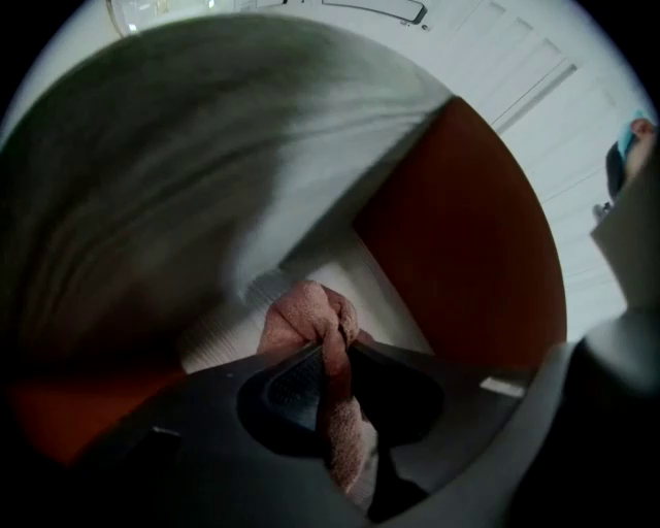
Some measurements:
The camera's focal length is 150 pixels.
The range from the camera to the point at <461, 245> is 0.08 m.
The pinkish-brown cloth @ <305, 315> appears at a camera distance of 0.10 m.
Of the point at <384, 317> and the point at <432, 293>, the more distant from the viewpoint is the point at <384, 317>.
Weighing the point at <400, 152> against the point at <325, 228> for camera distance, the nearer is the point at <400, 152>.
The camera's distance to the point at <322, 278> comes out to 0.14 m.
